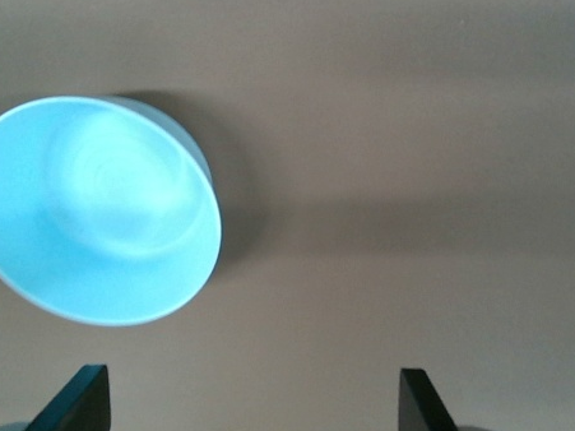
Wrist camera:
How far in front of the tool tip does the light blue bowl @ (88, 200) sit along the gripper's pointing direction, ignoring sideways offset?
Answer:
11 centimetres in the pointing direction.
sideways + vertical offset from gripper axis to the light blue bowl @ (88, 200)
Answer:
Move 10 centimetres to the left and 5 centimetres up.
